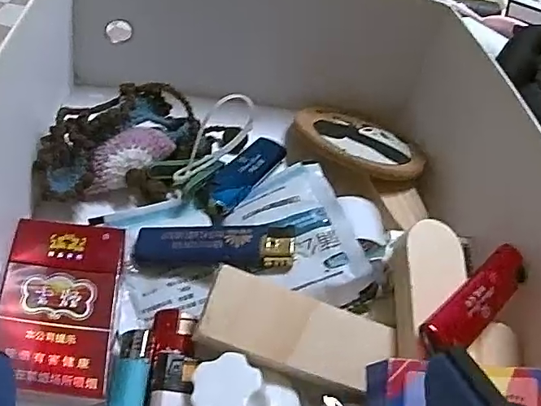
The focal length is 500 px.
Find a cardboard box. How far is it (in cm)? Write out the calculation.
Location: (291, 333)
Endpoints: (284, 372), (309, 297)
Apparent span = √((309 − 284)² + (372 − 297)²) = 79 px
Actual span ≈ 3.4 cm
Depth = focal length × actual span / apparent span = 500 × 3.4 / 79 = 21.5 cm
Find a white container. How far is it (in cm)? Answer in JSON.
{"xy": [214, 25], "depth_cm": 32.1}
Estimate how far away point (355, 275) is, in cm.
22.5
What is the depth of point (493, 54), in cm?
35.0
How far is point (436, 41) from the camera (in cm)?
31.8
